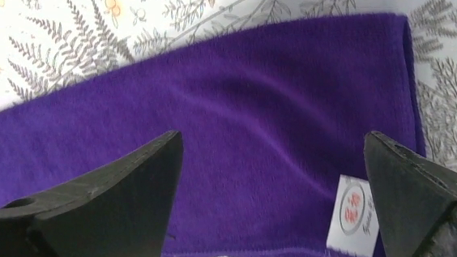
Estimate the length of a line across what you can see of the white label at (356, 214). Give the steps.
True size ≈ 3.6 cm
Opposite edges: (348, 254), (364, 181)
Size in pixels = √((364 - 348)² + (254 - 181)²) = 75 px
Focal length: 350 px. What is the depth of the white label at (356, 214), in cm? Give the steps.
Distance = focal length · true size / size in pixels = 350 · 3.6 / 75 = 16.8 cm
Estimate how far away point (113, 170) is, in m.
0.098
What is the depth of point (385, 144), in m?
0.124
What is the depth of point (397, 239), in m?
0.110
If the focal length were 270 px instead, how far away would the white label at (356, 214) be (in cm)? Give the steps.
Distance = focal length · true size / size in pixels = 270 · 3.6 / 75 = 13.0 cm
